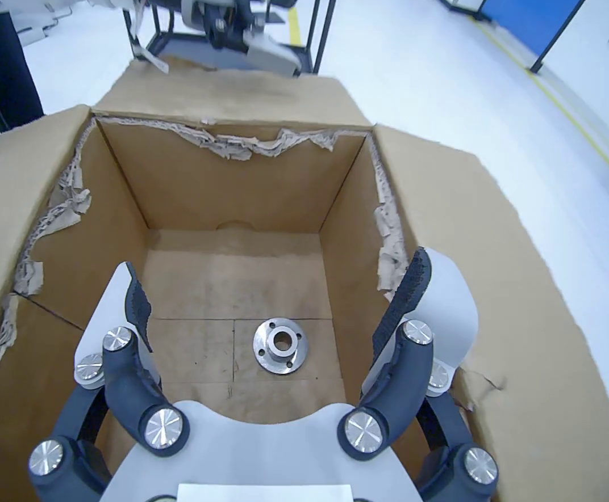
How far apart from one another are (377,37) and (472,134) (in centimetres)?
136.3

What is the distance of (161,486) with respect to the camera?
0.174ft

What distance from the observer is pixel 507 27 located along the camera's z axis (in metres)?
3.065

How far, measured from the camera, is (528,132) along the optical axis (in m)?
2.011

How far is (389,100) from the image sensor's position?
1880 millimetres

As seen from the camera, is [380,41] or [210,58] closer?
[210,58]

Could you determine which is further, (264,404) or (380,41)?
(380,41)

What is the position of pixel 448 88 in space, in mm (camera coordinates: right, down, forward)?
(1126, -1277, 2140)

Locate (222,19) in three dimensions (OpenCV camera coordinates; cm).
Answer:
(-6.8, -19.1, 20.6)

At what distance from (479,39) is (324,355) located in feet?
13.400

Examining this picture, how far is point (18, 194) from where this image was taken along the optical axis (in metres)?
0.143

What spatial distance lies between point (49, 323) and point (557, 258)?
1881 millimetres

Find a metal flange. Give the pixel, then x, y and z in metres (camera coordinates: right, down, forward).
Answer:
[278, 346], at (-0.030, 0.100, 0.279)

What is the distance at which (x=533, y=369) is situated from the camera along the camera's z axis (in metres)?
0.152

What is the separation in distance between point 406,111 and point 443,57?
46.43 inches

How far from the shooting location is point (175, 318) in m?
0.272

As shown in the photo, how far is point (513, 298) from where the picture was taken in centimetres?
17.5

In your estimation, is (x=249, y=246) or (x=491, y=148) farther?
(x=491, y=148)
